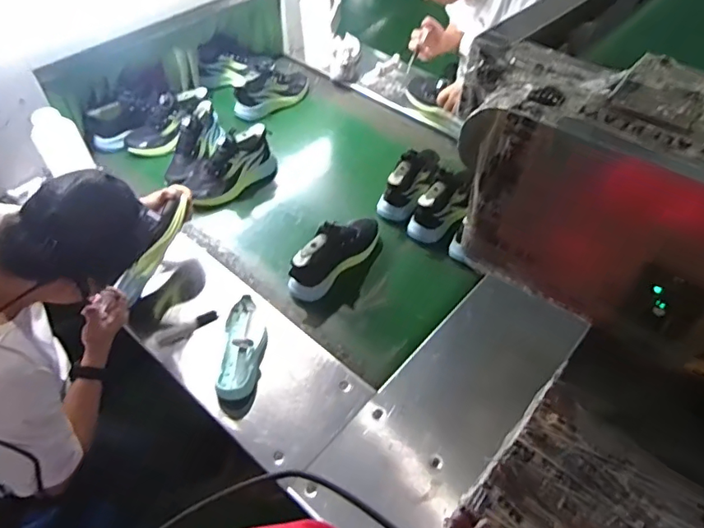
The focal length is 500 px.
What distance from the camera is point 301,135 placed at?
1560mm

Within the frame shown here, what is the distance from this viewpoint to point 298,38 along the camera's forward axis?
176.0 cm

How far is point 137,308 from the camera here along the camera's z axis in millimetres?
1114

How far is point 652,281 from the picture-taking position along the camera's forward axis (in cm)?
45.5

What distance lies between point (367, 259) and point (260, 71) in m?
0.716

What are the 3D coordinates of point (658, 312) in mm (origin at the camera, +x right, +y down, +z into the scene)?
(281, 44, 453)

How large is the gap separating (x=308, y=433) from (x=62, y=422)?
399 millimetres

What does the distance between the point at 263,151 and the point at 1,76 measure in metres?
0.606

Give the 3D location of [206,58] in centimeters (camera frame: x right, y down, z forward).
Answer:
(-46.0, -64.8, 158.6)

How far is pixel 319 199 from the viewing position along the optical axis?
4.387 feet

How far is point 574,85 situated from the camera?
0.468m

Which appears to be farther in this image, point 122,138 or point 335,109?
point 335,109

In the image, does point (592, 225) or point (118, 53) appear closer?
point (592, 225)

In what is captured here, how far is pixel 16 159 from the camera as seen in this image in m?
1.240

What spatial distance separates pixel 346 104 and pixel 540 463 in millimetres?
1358

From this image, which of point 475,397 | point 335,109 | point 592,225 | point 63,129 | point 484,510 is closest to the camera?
point 484,510

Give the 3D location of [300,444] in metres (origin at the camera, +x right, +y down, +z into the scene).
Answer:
(-0.092, 0.324, 0.898)

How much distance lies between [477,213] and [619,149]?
0.547ft

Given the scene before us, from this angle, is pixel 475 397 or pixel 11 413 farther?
pixel 475 397

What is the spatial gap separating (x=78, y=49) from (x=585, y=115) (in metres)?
1.247

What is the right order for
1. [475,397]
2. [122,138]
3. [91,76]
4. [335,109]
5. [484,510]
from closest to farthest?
[484,510] → [475,397] → [91,76] → [122,138] → [335,109]

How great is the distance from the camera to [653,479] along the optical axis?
0.455m

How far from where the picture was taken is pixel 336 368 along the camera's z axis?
0.976 metres
